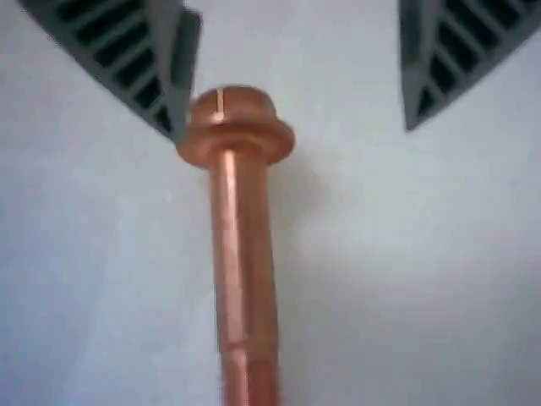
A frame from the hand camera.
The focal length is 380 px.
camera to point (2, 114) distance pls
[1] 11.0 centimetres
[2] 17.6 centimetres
[2] 17.6 centimetres

